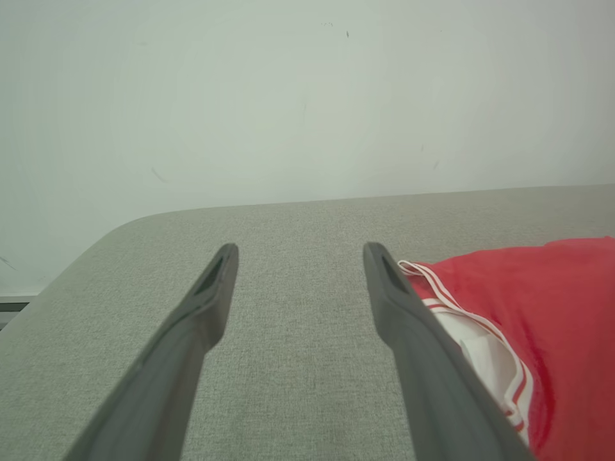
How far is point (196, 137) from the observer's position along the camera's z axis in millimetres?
632

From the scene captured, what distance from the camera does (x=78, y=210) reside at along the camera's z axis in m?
0.696

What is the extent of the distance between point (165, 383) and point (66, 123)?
76.7 cm

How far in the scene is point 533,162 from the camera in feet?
2.189

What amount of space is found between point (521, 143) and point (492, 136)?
6.6cm

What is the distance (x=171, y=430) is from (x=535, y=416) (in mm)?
187

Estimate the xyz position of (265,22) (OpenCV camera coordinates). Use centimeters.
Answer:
(-7.4, -36.5, 55.1)

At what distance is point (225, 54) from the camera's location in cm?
57.0

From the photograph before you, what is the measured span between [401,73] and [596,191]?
369mm

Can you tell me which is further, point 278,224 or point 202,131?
point 202,131

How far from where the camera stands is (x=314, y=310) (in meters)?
0.274

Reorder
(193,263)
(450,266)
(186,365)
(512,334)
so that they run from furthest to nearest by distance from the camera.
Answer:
(193,263), (450,266), (512,334), (186,365)

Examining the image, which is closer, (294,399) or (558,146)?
(294,399)

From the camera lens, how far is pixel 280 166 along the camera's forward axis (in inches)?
26.07

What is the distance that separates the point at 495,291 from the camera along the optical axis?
0.784ft

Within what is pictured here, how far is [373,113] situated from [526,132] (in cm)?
31.7

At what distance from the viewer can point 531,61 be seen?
1.919ft

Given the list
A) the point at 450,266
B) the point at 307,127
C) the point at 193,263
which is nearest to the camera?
the point at 450,266

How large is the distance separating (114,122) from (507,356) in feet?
2.401

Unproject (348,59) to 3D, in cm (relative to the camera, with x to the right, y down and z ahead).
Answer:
(7.4, -31.1, 57.8)

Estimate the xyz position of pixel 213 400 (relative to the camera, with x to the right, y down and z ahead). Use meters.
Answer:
(-0.067, 0.120, 0.210)

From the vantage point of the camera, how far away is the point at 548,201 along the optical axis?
0.437 meters

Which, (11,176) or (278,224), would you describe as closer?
(278,224)
